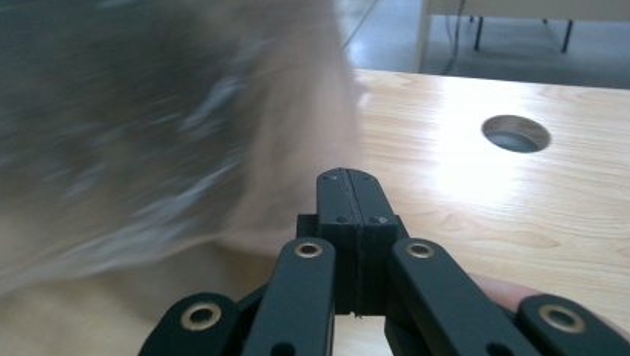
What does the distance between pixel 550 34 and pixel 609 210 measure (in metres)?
2.088

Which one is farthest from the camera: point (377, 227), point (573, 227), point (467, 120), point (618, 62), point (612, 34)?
point (612, 34)

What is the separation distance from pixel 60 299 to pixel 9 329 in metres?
0.025

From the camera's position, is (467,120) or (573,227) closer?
(573,227)

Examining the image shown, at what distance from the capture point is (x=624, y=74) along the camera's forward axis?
1.447 meters

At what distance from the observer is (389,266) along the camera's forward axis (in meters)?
0.073

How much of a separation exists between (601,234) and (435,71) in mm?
1544

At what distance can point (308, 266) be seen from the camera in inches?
2.58

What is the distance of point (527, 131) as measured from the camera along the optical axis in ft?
0.868

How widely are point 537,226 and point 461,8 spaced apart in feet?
4.224

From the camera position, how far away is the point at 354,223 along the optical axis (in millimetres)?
80

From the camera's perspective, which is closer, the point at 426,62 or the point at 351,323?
the point at 351,323

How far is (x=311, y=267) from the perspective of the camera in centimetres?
6.5

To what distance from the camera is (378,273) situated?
0.265 ft

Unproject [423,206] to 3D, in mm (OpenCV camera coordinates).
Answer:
(71, 19, 219)

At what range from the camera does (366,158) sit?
256 mm

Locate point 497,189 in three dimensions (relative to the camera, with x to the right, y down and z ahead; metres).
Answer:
(0.123, 0.008, 0.224)
